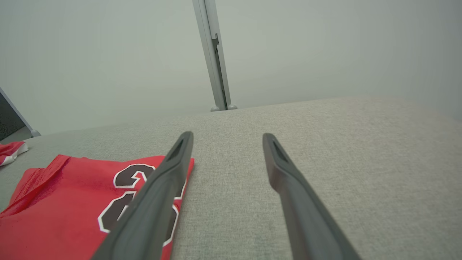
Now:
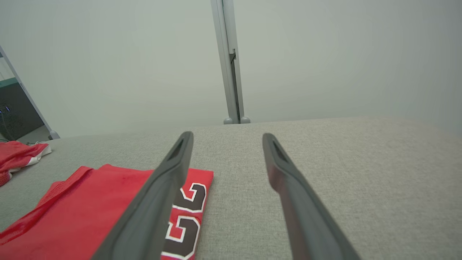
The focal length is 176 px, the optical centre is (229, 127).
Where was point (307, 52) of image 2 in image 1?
[291, 35]
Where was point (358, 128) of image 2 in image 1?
[342, 107]
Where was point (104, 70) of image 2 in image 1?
[81, 63]
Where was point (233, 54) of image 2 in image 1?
[215, 39]
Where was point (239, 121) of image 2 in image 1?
[225, 109]
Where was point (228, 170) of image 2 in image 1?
[209, 155]
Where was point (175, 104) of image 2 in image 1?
[160, 95]
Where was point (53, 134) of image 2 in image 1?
[34, 133]
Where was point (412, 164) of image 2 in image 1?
[393, 139]
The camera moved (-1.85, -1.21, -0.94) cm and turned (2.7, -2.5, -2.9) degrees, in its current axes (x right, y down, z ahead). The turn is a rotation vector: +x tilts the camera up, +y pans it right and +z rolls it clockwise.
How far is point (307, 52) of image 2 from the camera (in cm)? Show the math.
Same point in image 1: (291, 35)
Lens distortion: small
Without the rotation = (291, 35) rotated by (-2.7, 2.5, 2.9) degrees = (303, 47)
Parallax in y = 47 − 52 = -5 px, too small to triangulate
Estimated depth ≈ 56.5 cm
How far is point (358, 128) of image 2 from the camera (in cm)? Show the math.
Same point in image 1: (342, 107)
Lens distortion: small
Without the rotation = (342, 107) rotated by (-2.7, 2.5, 2.9) degrees = (353, 121)
Parallax in y = 121 − 128 = -7 px, too small to triangulate
Estimated depth ≈ 33.5 cm
